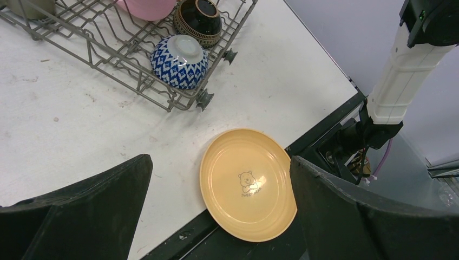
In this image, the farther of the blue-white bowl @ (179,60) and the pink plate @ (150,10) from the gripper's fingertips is the pink plate.
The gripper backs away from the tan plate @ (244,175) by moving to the left.
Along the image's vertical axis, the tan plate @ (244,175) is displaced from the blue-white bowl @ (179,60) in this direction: down.
